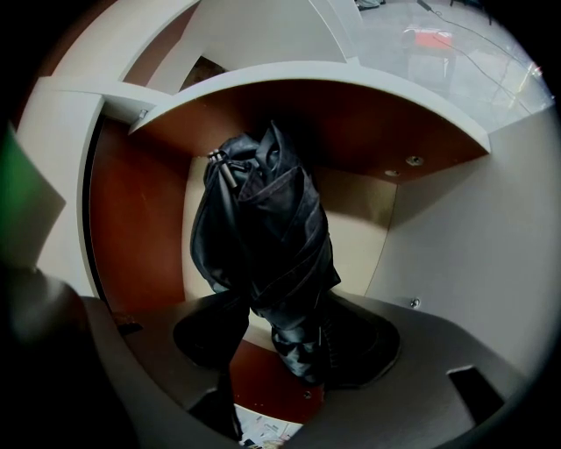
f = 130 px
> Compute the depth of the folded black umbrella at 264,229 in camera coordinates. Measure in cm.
approximately 6.4 cm
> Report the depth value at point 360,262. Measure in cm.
approximately 12.5 cm
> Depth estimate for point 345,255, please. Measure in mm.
approximately 128 mm
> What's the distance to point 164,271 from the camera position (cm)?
approximately 15.6 cm
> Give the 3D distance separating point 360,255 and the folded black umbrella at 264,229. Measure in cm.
approximately 11.2 cm
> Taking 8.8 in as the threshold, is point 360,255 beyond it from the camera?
no
